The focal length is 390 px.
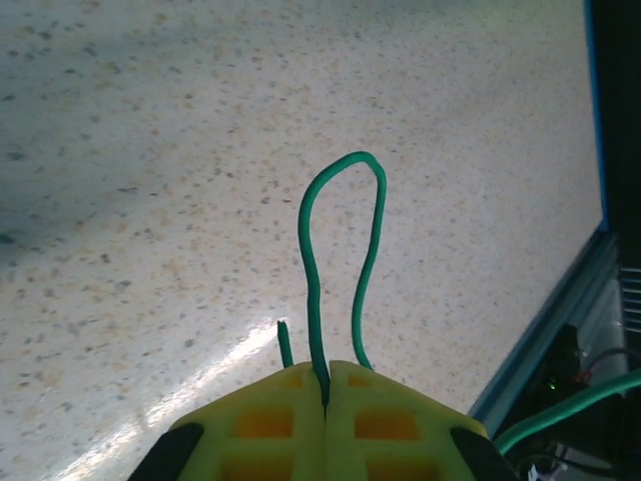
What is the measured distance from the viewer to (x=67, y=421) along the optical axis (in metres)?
0.135

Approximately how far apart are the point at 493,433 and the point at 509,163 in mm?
238

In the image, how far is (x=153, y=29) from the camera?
147mm

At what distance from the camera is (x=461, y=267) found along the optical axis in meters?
0.295

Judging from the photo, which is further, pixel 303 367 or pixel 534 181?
pixel 534 181

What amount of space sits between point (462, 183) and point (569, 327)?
0.903 feet

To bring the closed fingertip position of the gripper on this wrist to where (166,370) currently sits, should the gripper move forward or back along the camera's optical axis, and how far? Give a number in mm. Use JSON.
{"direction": "forward", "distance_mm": 63}

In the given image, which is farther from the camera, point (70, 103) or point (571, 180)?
point (571, 180)

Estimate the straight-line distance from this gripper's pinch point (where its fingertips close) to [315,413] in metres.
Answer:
0.027

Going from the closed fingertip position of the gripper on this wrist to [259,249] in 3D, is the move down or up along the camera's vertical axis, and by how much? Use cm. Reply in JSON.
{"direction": "up", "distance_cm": 3.0}

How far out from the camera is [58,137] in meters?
0.129

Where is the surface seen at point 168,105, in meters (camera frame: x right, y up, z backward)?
(-0.059, 0.053, -0.152)

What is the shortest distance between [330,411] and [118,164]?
0.120 m

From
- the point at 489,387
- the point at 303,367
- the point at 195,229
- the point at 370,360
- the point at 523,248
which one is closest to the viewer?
the point at 303,367

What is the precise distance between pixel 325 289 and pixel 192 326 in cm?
7.3

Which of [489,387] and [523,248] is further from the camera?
[523,248]

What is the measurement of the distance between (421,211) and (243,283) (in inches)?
5.40

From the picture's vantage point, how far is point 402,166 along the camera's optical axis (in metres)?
0.245

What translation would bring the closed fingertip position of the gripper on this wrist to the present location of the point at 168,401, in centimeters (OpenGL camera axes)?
(-6.3, -3.1, -6.4)

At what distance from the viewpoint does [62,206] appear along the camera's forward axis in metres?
0.131

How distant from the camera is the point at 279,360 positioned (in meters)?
0.192

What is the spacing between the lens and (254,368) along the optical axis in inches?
7.20

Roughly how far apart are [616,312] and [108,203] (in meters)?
0.701

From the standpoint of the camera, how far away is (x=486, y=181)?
1.029ft

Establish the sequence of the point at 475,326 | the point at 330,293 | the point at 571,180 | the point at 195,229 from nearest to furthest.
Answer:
the point at 195,229
the point at 330,293
the point at 475,326
the point at 571,180

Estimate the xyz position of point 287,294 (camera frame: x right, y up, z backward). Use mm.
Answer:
(-16, -27, -193)

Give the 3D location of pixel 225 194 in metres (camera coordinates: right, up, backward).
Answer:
(-0.041, 0.020, -0.169)
